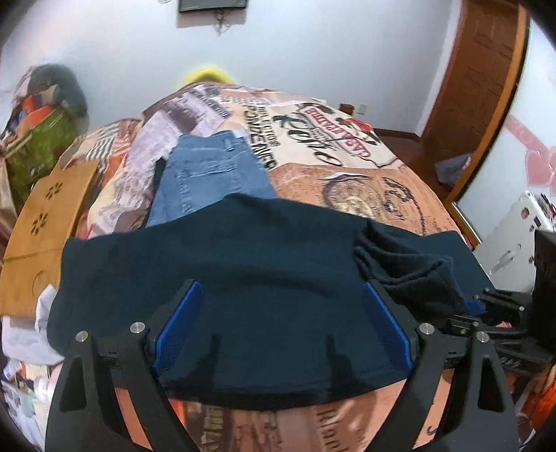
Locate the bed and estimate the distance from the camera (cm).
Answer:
(370, 192), 37.6 cm

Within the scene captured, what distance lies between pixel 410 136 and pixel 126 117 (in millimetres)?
2604

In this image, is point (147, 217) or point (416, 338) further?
point (147, 217)

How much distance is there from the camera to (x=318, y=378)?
14.9 centimetres

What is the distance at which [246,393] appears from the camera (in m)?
0.139

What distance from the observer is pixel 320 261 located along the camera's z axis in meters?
0.231

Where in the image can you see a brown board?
(47, 225)

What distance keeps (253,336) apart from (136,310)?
0.136 metres

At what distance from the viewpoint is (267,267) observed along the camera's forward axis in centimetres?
22.2

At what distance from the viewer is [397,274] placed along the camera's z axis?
0.199m

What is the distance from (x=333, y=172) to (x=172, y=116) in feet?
1.561

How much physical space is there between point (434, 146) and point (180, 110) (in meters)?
2.245

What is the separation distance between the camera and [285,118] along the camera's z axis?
0.574m

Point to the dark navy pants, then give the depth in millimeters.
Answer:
(226, 264), 222 millimeters

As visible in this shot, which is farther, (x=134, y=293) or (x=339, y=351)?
(x=134, y=293)

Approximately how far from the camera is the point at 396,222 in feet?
1.163

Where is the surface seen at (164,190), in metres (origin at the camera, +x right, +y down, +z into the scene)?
(-0.203, -0.064, 0.355)

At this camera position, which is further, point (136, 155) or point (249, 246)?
point (136, 155)

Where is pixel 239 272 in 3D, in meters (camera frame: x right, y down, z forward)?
(-0.039, 0.047, 0.220)

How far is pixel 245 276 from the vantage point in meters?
0.217
